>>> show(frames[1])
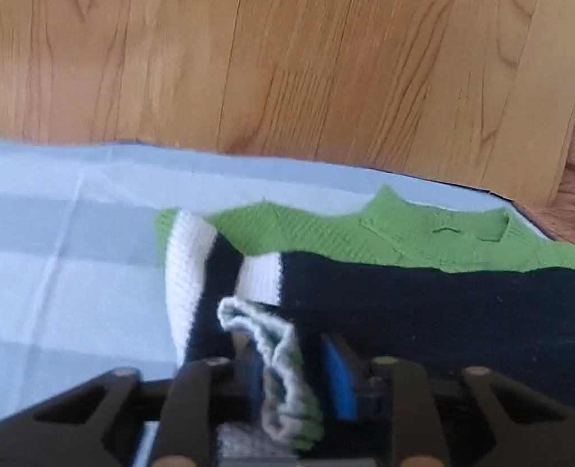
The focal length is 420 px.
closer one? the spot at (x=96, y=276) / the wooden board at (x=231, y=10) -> That would be the spot at (x=96, y=276).
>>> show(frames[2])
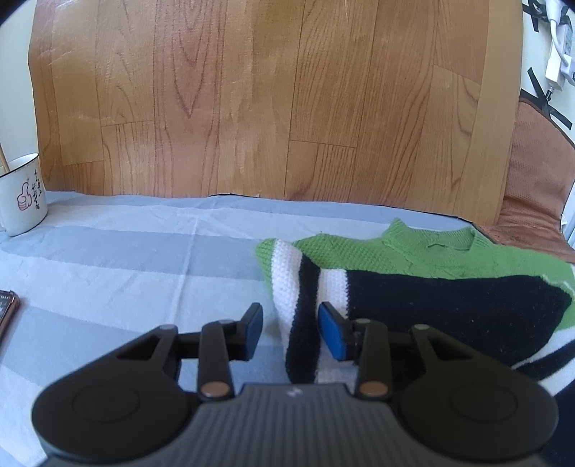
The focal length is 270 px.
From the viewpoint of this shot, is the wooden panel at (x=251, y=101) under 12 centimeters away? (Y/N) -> N
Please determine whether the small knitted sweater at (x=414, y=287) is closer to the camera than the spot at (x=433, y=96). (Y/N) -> Y
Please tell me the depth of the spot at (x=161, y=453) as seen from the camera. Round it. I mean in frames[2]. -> Around 4 centimeters.
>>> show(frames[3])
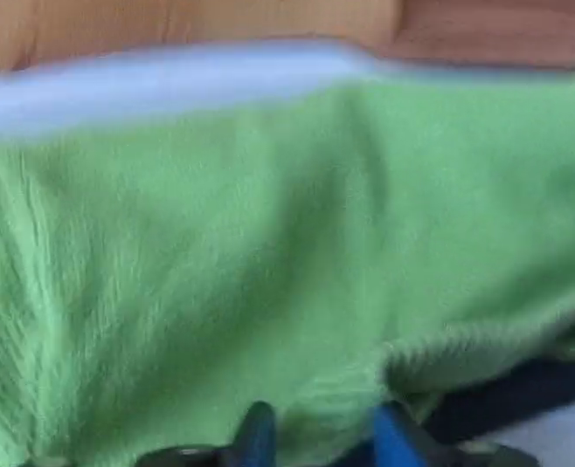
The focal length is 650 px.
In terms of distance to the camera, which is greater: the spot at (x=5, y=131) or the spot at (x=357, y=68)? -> The spot at (x=357, y=68) is deeper.
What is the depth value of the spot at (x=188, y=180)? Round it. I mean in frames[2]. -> That's 32 centimeters.
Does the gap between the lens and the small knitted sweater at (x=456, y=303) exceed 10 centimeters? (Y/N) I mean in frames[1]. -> Y
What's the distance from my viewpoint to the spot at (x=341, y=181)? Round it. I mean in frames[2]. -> Somewhere near 34 centimeters.
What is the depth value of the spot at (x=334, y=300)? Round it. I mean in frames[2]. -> Maybe 16 centimeters.
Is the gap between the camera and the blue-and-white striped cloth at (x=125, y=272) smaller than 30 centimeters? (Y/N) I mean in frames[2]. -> Y
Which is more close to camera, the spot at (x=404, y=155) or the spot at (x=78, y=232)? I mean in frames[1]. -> The spot at (x=78, y=232).
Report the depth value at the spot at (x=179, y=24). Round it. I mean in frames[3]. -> The spot at (x=179, y=24) sits about 55 centimeters away.
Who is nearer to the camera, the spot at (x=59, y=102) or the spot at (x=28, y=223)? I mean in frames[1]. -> Looks like the spot at (x=28, y=223).
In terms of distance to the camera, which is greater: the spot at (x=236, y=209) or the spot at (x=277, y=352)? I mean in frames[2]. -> The spot at (x=236, y=209) is further away.
